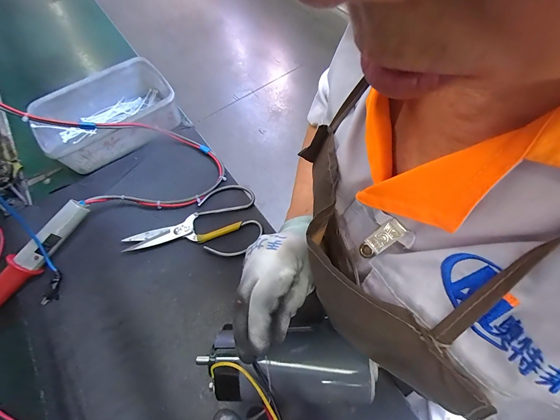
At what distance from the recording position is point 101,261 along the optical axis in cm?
39.1

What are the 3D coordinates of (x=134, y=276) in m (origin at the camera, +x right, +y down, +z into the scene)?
(-0.207, 0.094, 0.375)

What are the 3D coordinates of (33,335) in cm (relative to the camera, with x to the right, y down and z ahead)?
(-32.2, 16.3, 34.5)

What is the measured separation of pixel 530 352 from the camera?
103mm

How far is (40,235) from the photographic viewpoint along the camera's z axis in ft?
1.207

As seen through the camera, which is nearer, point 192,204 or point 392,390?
point 392,390

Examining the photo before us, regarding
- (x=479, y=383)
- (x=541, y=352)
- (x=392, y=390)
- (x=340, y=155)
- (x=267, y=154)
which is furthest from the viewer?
(x=267, y=154)

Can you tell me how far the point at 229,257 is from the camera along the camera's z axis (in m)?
0.382

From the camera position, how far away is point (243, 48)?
184.1 cm

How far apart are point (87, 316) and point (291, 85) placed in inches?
63.79

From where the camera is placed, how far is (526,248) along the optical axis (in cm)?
10.9

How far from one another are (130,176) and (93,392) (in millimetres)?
316

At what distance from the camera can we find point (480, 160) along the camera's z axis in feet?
0.367

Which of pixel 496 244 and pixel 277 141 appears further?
pixel 277 141

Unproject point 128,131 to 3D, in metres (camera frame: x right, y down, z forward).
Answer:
(-0.252, -0.131, 0.440)

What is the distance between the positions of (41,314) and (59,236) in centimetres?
10.5

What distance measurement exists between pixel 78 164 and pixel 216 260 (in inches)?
11.44

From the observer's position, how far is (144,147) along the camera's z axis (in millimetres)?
478

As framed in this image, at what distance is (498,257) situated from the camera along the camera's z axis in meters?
0.116

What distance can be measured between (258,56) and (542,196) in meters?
2.024

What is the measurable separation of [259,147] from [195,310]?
1181 mm

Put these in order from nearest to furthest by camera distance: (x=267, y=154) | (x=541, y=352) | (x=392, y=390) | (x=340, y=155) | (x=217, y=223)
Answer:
(x=541, y=352), (x=340, y=155), (x=392, y=390), (x=217, y=223), (x=267, y=154)

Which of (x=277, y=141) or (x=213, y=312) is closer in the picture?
(x=213, y=312)
